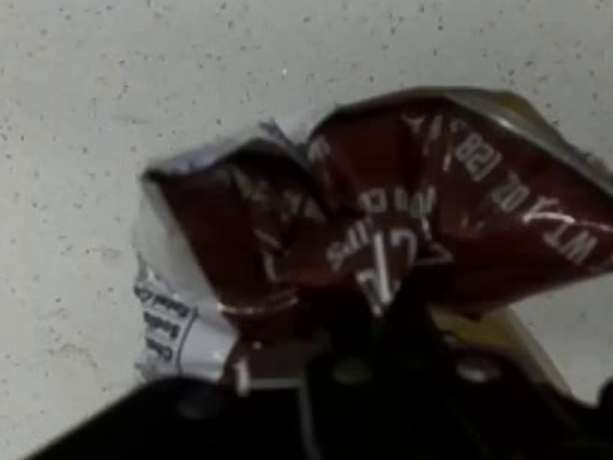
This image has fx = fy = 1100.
### Which is farther out, the spot at column 267, row 288 or the spot at column 59, row 258?
spot at column 59, row 258

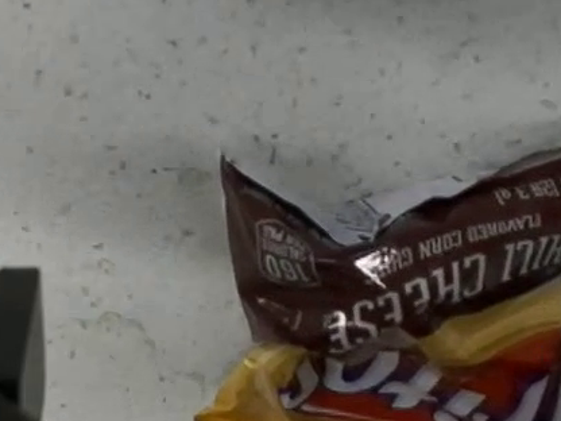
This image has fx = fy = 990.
### Which is farther out, the spot at column 297, row 7 or the spot at column 331, row 378?
spot at column 331, row 378

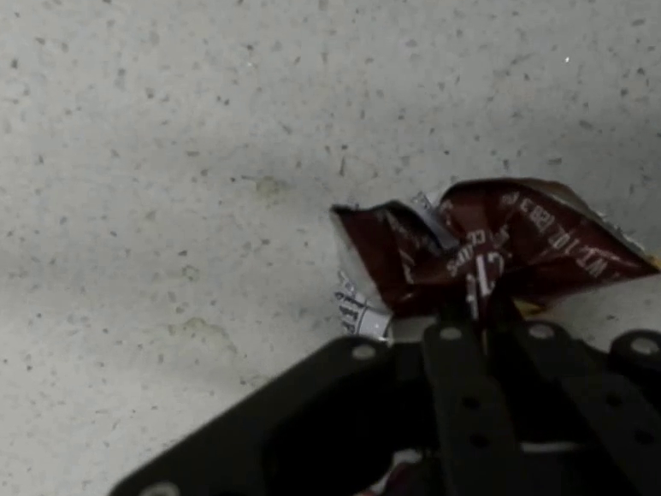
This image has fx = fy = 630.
### Which is farther out, the spot at column 380, row 89 or the spot at column 546, row 441?
spot at column 380, row 89

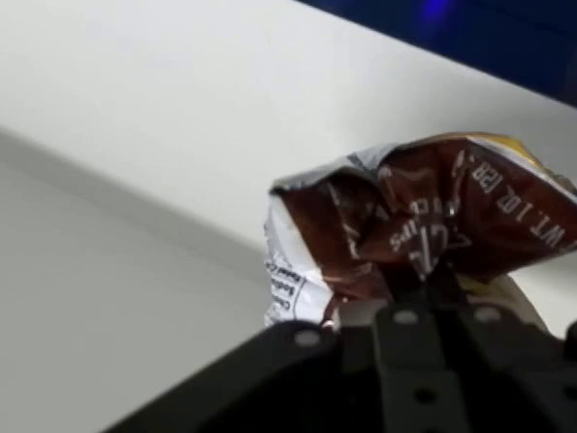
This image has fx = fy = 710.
### Which is farther out, the spot at column 242, row 372 or the spot at column 540, row 44?
spot at column 540, row 44

